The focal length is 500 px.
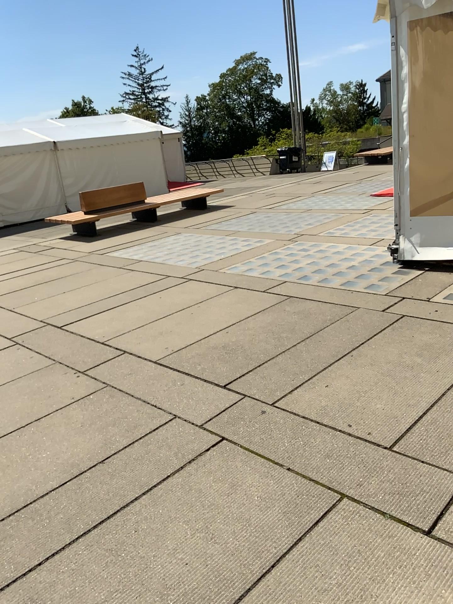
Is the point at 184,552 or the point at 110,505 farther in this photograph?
the point at 110,505

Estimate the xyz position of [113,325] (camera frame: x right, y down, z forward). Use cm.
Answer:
(-105, 28, 471)

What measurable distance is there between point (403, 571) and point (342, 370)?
1.58 m

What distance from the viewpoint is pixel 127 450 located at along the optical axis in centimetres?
271

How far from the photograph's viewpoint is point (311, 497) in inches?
86.7

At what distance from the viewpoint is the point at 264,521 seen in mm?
2100

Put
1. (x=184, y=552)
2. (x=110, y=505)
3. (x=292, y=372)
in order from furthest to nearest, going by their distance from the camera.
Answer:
1. (x=292, y=372)
2. (x=110, y=505)
3. (x=184, y=552)

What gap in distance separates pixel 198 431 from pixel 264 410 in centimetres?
41

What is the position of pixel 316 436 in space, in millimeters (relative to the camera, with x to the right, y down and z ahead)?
(472, 735, 2629)

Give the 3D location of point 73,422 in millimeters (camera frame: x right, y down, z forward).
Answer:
(-927, 773, 3074)

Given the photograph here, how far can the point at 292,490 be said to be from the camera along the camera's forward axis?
226 centimetres

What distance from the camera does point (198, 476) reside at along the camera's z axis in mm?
2441

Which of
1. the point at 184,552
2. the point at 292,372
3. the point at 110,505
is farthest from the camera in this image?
the point at 292,372

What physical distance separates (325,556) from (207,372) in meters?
1.73

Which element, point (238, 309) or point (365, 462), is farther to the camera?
point (238, 309)

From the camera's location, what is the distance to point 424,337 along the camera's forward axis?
3613mm

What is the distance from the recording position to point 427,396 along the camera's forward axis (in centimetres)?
285

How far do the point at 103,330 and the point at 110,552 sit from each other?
275 centimetres

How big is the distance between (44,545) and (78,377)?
66.2 inches

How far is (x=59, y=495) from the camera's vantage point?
2.41m

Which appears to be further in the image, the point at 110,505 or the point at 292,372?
the point at 292,372

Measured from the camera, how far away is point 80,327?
4.75m

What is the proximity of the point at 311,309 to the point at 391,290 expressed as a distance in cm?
83
